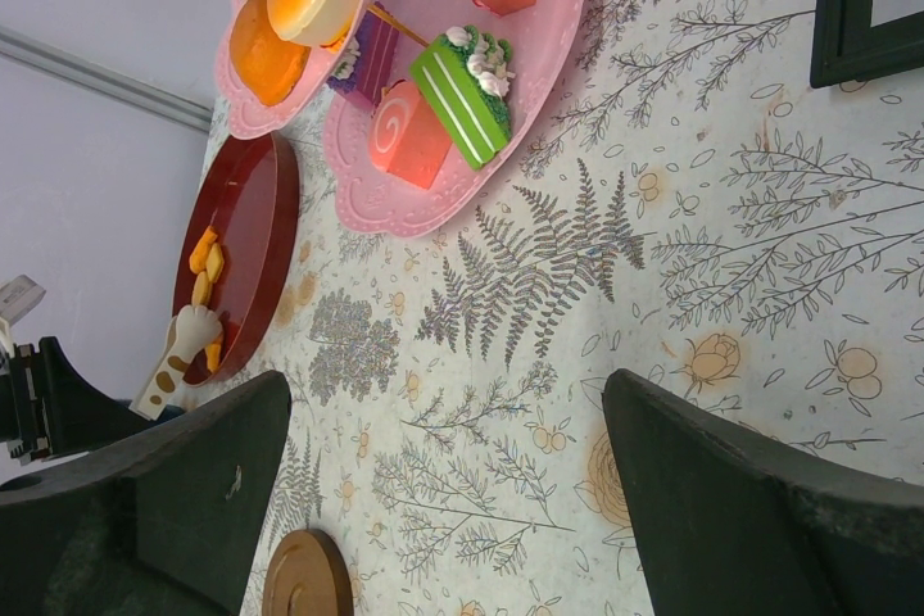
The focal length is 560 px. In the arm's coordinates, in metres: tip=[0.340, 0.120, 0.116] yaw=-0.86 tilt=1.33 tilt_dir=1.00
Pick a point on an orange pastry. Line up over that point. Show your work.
Orange pastry: pixel (268, 58)
Spot straight below the gripper: (661, 418)
Error right in the image ≈ -0.135 m
Error up in the image ≈ 0.198 m
Image right, in the arm's axes = (cos(yaw), sin(yaw)) = (cos(-0.86), sin(-0.86)) = (0.652, -0.758)
Image up, in the arm's axes = (-sin(yaw), cos(yaw)) = (0.758, 0.652)
Move = error right · image right + error up · image up = -0.135 · (0.652, -0.758) + 0.198 · (0.758, 0.652) = (0.062, 0.231) m
Target = tip + move = (0.340, 0.120) + (0.062, 0.231) = (0.402, 0.351) m
Distance to move = √(0.062² + 0.231²) = 0.239 m
Lined up before the move (within 0.02 m)? 0.239 ≥ 0.02, so no
